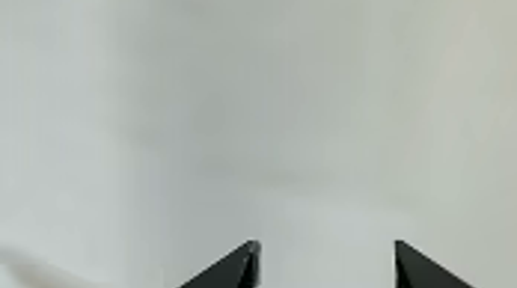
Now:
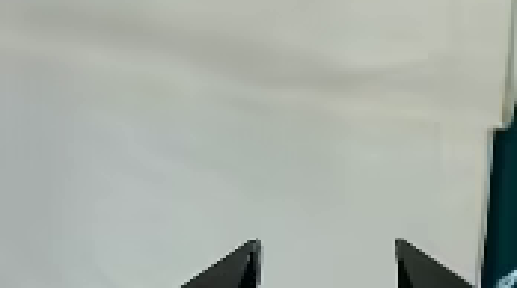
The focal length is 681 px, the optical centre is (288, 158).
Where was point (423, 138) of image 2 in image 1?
out of view
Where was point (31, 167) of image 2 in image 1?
[222, 220]
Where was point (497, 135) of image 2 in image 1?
out of view
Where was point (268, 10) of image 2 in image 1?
[501, 129]
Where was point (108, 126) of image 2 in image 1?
[306, 201]
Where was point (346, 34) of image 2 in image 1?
out of view
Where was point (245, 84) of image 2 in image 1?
[459, 195]
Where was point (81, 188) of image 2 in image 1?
[267, 251]
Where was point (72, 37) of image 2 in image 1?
[289, 111]
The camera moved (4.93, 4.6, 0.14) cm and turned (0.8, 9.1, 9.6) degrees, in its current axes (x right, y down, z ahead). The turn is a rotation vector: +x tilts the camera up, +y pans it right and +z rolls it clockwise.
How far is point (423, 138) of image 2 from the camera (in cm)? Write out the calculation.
In image 1: out of view, so can't triangulate
Depth by eye ~ 29.0 cm
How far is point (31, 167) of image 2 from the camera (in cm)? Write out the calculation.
In image 1: (222, 220)
Lens distortion: small
Corrected for the turn = (222, 220) rotated by (-0.8, -9.1, -9.6) degrees = (123, 251)
Parallax in x = 123 - 31 = 92 px
Pixels from centre = 123 - 288 = -165 px
Depth = (focal length * move right - pixels from centre * move ahead) / parallax = (681 * 4.93 - (-165) * 0.14) / 92 = (3357.33 - (-23.1)) / 92 = 3380.43 / 92 = 36.7 cm
